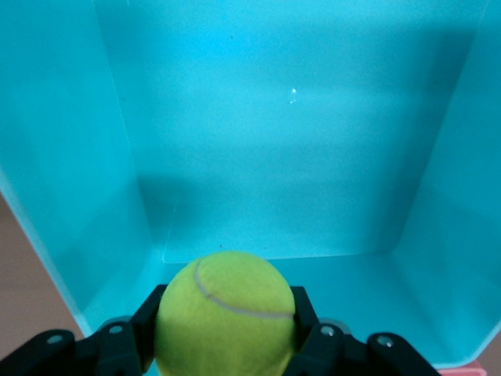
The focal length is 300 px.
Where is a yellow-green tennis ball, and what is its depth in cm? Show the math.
Pixel: (225, 317)
Edge pixels: (158, 313), (293, 313)
Apparent size = 293 - 158 = 135 px
Actual size ≈ 5.7 cm
Depth = focal length · actual size / apparent size = 300 · 5.7 / 135 = 12.7 cm
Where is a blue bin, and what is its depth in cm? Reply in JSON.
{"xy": [317, 136], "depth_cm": 21.7}
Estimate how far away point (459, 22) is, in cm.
18.2
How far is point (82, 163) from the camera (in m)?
0.150
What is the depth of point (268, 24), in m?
0.175
